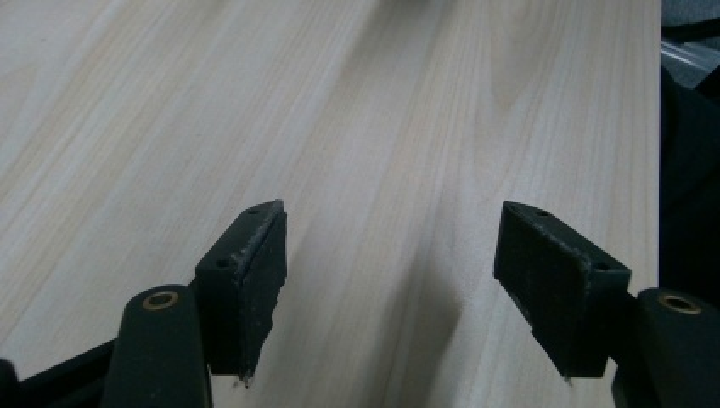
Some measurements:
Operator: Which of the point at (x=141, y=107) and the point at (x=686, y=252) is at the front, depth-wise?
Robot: The point at (x=141, y=107).
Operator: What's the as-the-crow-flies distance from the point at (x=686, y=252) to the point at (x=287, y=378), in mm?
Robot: 235 millimetres.
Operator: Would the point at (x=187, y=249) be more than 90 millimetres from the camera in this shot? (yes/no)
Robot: Yes.
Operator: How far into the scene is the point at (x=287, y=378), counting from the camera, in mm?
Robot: 107 millimetres.
